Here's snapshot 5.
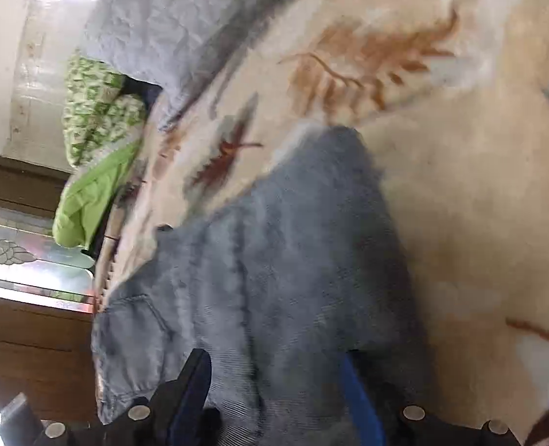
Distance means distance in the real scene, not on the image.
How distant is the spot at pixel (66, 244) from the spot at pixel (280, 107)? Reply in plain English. The actual distance between the spot at pixel (280, 107) and the spot at pixel (66, 244) is close to 71.8 cm.
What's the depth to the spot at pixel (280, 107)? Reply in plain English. The estimated depth of the spot at pixel (280, 107) from the camera is 25.5 cm.
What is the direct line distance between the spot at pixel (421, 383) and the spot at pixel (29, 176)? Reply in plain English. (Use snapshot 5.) The spot at pixel (29, 176) lies at a distance from the spot at pixel (421, 383) of about 145.8 cm.
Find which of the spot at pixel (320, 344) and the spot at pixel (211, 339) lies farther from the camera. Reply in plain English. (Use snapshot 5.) Given the spot at pixel (320, 344) and the spot at pixel (211, 339), the farther one from the lens is the spot at pixel (211, 339).
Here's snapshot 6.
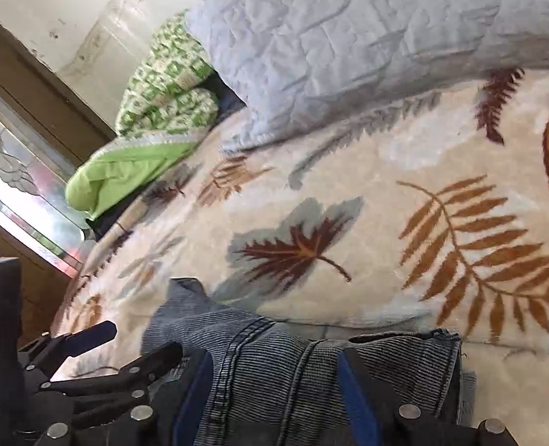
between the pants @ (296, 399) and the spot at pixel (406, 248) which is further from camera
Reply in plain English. Checking the pants @ (296, 399) against the spot at pixel (406, 248), the farther from the camera turns out to be the spot at pixel (406, 248).
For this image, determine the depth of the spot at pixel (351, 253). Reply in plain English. Looking through the camera, the spot at pixel (351, 253) is about 23.9 cm away.
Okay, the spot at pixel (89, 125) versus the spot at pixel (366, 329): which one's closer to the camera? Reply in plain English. Comparing how far the spot at pixel (89, 125) and the spot at pixel (366, 329) are from the camera, the nearer is the spot at pixel (366, 329).
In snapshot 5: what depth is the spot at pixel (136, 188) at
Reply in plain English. The spot at pixel (136, 188) lies at roughly 60.7 cm from the camera.
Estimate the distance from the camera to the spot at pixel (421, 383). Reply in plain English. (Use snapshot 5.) From the lens, the spot at pixel (421, 383) is about 9.5 cm away.
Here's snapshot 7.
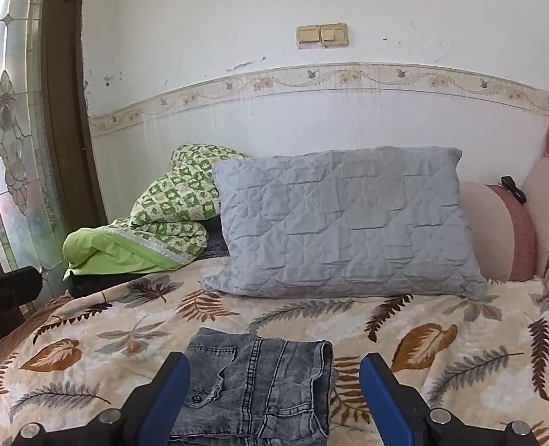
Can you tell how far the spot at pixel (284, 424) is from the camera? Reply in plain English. The camera sees the spot at pixel (284, 424) at a depth of 30.6 cm.
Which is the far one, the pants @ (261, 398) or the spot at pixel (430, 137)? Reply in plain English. Of the pants @ (261, 398) and the spot at pixel (430, 137), the one with the larger depth is the spot at pixel (430, 137).
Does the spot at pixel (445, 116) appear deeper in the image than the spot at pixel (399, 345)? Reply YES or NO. YES
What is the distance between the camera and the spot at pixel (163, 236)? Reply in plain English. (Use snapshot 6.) The spot at pixel (163, 236) is at a depth of 46.4 cm.
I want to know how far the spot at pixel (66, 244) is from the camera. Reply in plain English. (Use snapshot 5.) The spot at pixel (66, 244) appears at a camera distance of 67.2 cm.
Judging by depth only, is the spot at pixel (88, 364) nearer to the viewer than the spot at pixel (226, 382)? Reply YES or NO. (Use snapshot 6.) NO
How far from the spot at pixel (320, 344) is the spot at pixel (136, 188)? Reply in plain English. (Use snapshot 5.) The estimated distance from the spot at pixel (320, 344) to the spot at pixel (136, 188) is 59.1 cm.
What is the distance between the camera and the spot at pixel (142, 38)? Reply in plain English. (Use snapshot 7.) Judging by eye, the spot at pixel (142, 38) is 104.9 cm from the camera.
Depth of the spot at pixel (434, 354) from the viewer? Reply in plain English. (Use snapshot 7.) The picture puts the spot at pixel (434, 354) at a depth of 44.3 cm.
